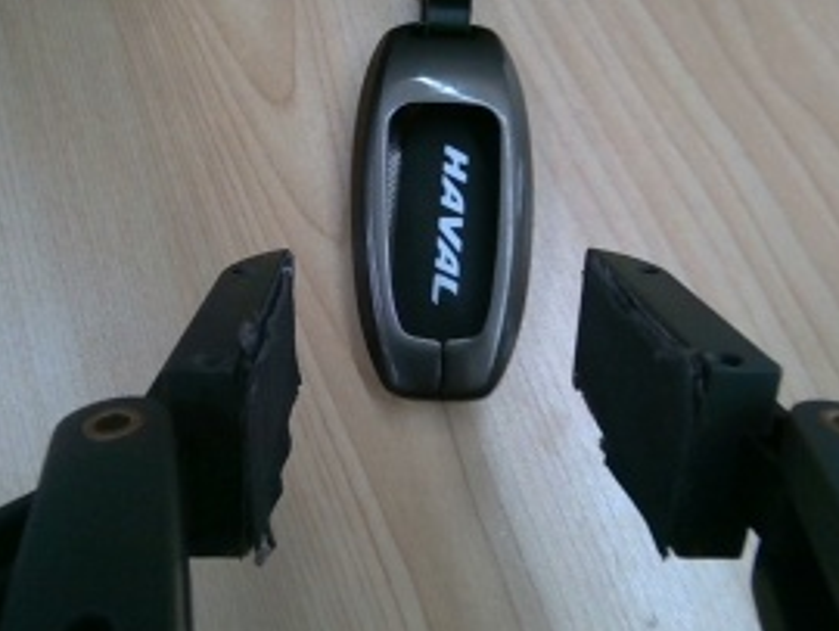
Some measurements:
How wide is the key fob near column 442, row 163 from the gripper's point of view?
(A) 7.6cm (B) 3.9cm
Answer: B
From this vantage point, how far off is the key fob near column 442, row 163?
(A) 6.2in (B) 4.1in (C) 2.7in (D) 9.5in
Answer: A
